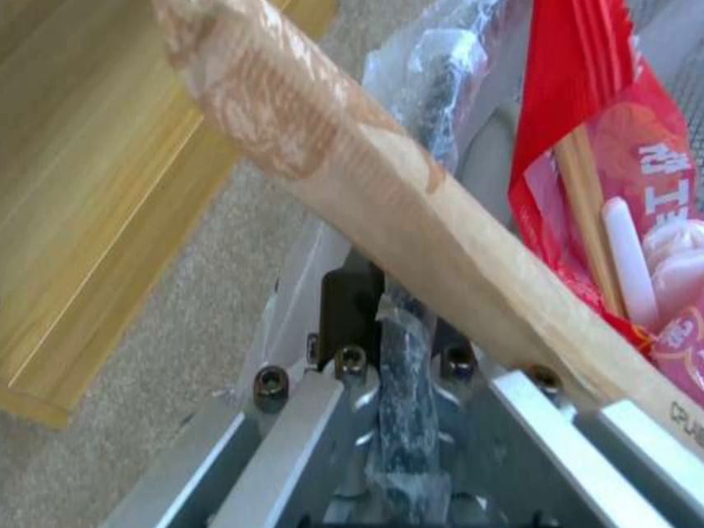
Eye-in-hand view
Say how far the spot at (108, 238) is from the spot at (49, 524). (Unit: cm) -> 23.3
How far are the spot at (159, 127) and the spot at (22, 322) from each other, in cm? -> 20.8
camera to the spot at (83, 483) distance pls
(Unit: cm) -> 41.6
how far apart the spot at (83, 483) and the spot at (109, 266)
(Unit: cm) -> 17.8
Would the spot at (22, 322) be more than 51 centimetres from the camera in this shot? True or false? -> False
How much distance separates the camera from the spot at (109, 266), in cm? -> 41.7
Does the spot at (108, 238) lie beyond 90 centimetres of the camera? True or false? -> False
